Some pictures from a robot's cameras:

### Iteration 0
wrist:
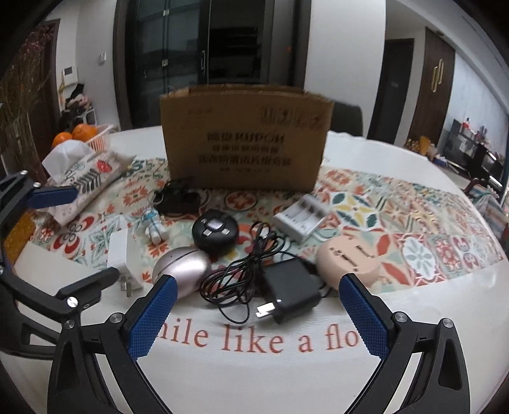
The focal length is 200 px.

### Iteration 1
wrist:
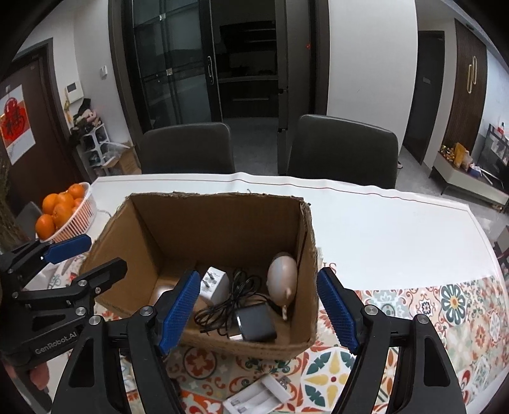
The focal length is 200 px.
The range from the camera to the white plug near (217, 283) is 229 millimetres.
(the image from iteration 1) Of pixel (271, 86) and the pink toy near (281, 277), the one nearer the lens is the pink toy near (281, 277).
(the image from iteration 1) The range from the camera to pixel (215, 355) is 216 millimetres.
